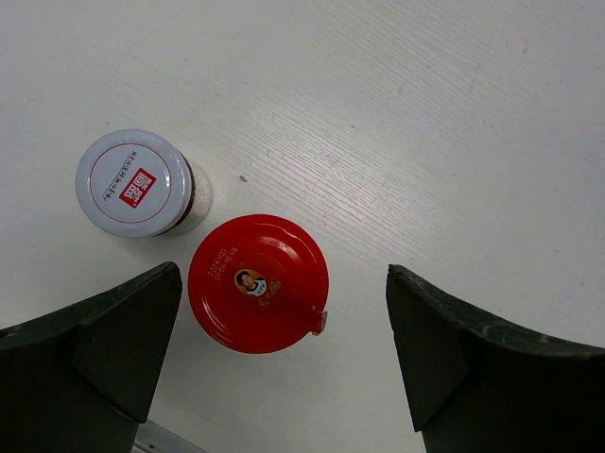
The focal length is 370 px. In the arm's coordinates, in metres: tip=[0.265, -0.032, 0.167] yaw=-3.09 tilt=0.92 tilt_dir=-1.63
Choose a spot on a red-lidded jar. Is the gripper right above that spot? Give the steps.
Red-lidded jar: pixel (259, 271)
Going straight down, the gripper lands at: (277, 267)
Error right in the image ~ -0.009 m
Error up in the image ~ -0.002 m
Image right, in the arm's axes = (cos(yaw), sin(yaw)) = (cos(-3.09), sin(-3.09)) = (-0.999, -0.052)
Image up, in the arm's axes = (-sin(yaw), cos(yaw)) = (0.052, -0.999)
Move = error right * image right + error up * image up = -0.009 * (-0.999, -0.052) + (-0.002) * (0.052, -0.999) = (0.009, 0.002) m
Target = tip + move = (0.265, -0.032) + (0.009, 0.002) = (0.274, -0.030) m
Length of the move = sqrt(0.009**2 + 0.002**2) = 0.009 m
Lined up (within 0.02 m)? 0.009 < 0.02, so yes
